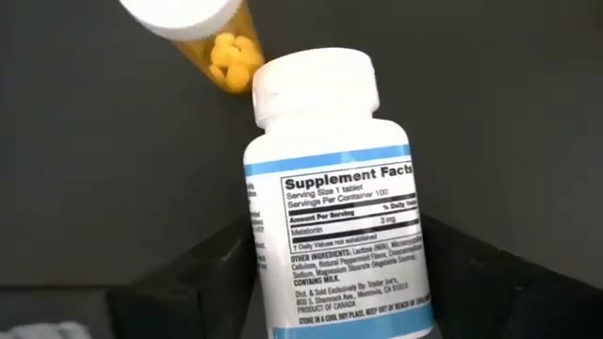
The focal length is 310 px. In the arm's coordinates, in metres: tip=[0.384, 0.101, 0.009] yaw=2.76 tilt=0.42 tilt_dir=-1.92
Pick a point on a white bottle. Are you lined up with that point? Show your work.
White bottle: pixel (329, 207)
Where the gripper would land: (332, 222)
Offset right in the picture ≈ -0.004 m
Offset up in the picture ≈ 0.007 m
Picture right, in the arm's axes = (cos(yaw), sin(yaw)) = (cos(2.76), sin(2.76)) = (-0.928, 0.372)
Picture up, in the arm's axes = (-sin(yaw), cos(yaw)) = (-0.372, -0.928)
Move = offset right × picture right + offset up × picture up = -0.004 × (-0.928, 0.372) + 0.007 × (-0.372, -0.928) = (0.001, -0.008) m
Target = tip + move = (0.384, 0.101) + (0.001, -0.008) = (0.385, 0.093) m
Distance to move = √(0.001² + (-0.008)²) = 0.008 m
Lined up (within 0.02 m)? 0.008 < 0.02, so yes
